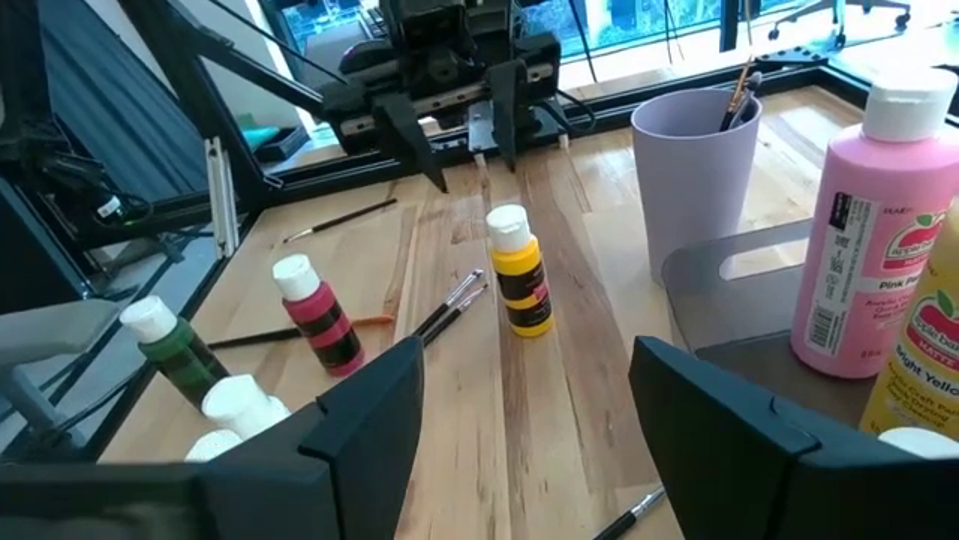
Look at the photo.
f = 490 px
Prompt: Across the image, toward the yellow-labelled bottle at pixel <517, 257>, which way does the pale purple cup need to go? Left or right?
Response: left

Prompt: With the red bottle at pixel <310, 305> as the reference, is the yellow-labelled bottle at pixel <517, 257> to its left or right in the image?
Response: right

Prompt: The yellow-labelled bottle at pixel <517, 257> is the goal: which vertical direction on screen gets the green bottle at pixel <171, 345> there?
Response: up

Prompt: Keeping the gripper fixed, which way in the image must the green bottle at pixel <171, 345> be moved to line up with it: left or right?
Response: right

Prompt: Would advancing the gripper 0.1 meters along its pointing direction leave the fingertips short of the point level with the red bottle at pixel <310, 305>? Return a boolean.
Response: true

